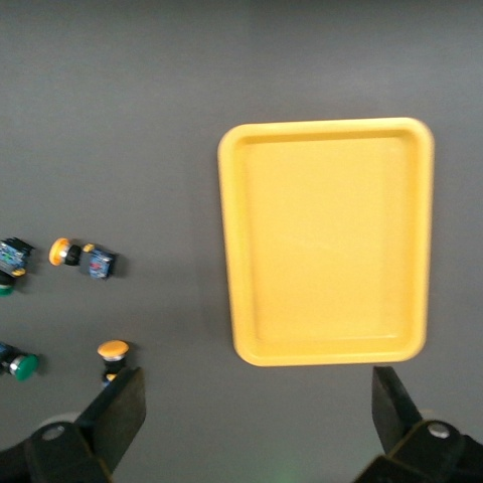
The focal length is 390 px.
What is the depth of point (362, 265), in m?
0.548
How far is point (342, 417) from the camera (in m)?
0.611
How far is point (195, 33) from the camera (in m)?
0.484
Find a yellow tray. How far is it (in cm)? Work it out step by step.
Pixel: (328, 198)
Opposite edges: (324, 120), (333, 363)
Size in pixels = √((333 − 324)² + (363 − 120)²) = 243 px
True size ≈ 33.2 cm
Depth = focal length × true size ÷ size in pixels = 390 × 33.2 ÷ 243 = 53.3 cm
